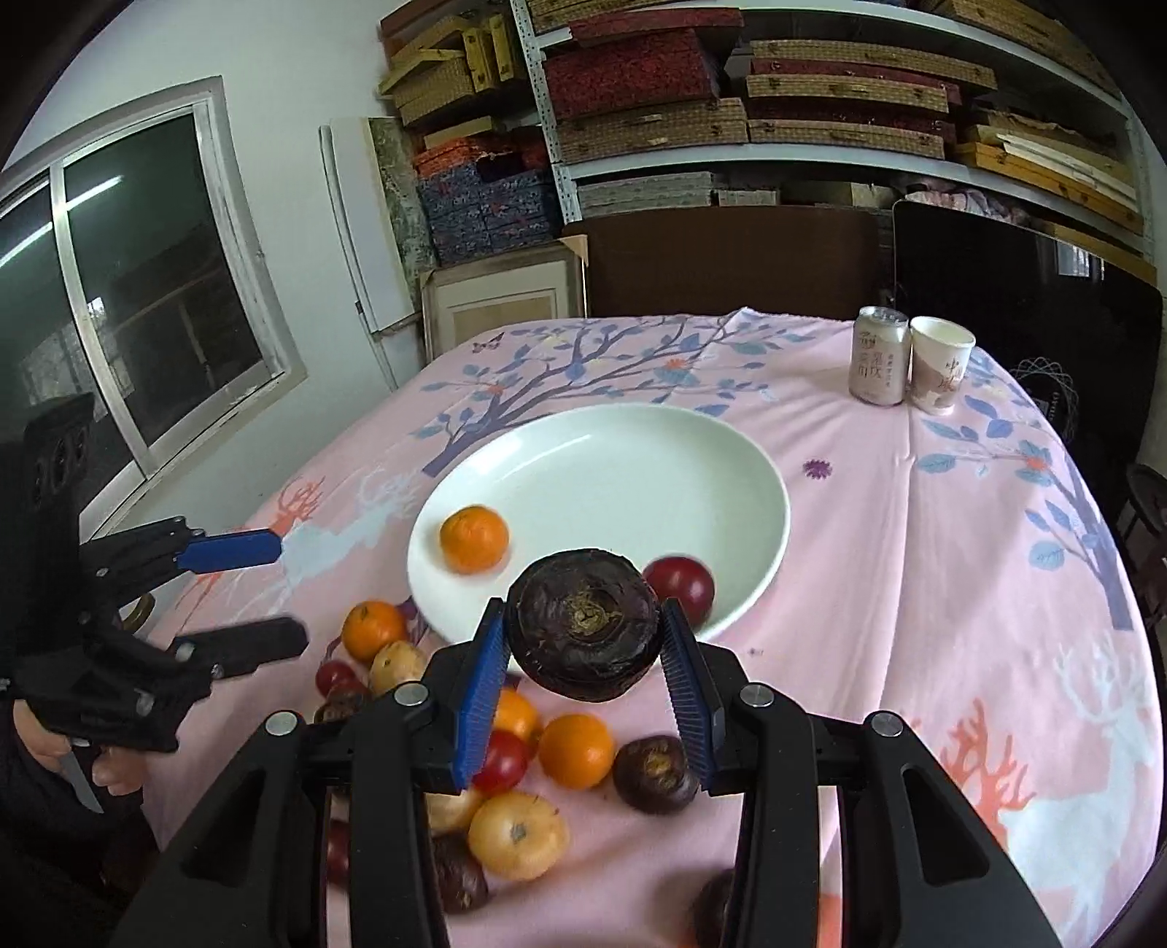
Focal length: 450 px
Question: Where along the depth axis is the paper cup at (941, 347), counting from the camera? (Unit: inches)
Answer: 12.0 in

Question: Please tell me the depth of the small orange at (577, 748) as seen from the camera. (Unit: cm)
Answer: 17.6 cm

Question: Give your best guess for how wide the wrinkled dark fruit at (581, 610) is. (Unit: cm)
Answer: 3.8 cm

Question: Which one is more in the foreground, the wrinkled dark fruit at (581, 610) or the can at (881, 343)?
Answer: the wrinkled dark fruit

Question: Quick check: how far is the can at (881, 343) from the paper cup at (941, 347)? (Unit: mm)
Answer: 64 mm

